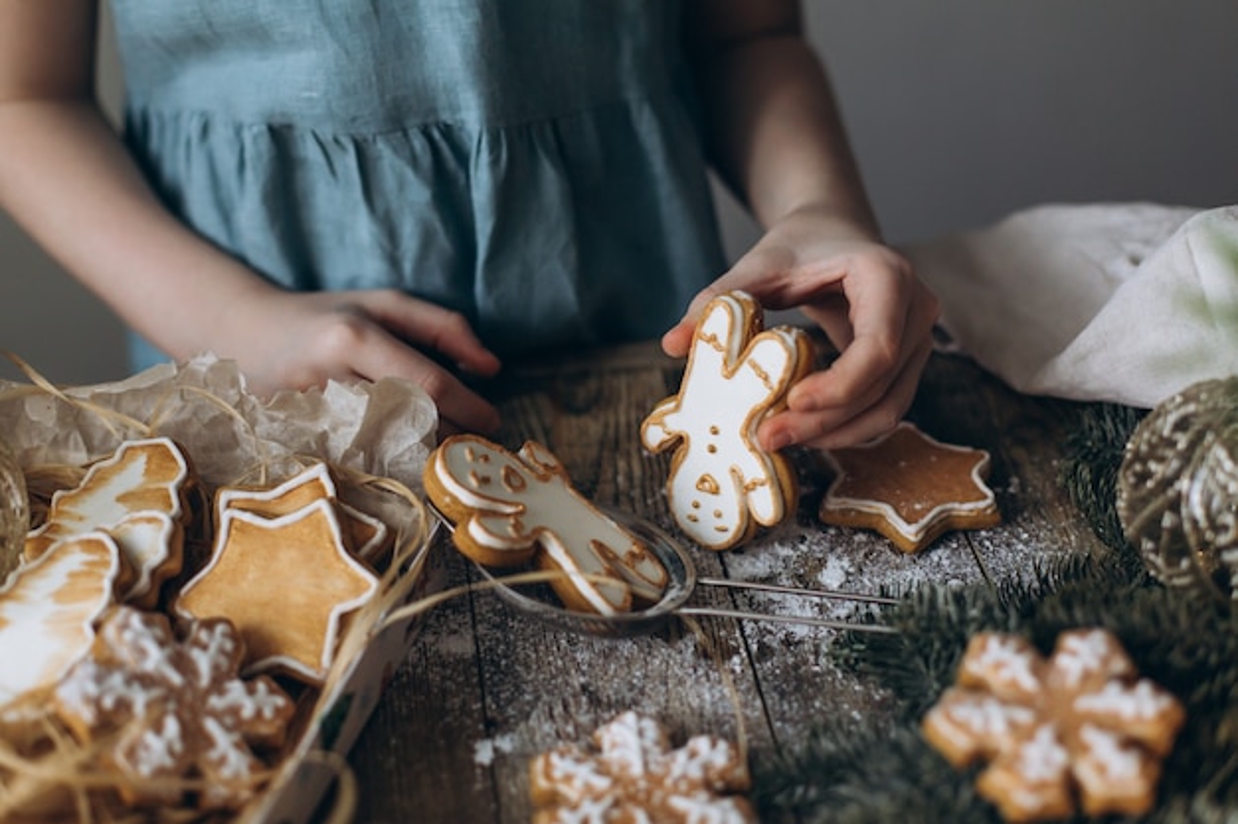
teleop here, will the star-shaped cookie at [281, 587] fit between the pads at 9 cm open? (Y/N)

Y

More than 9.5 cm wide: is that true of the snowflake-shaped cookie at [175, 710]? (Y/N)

N

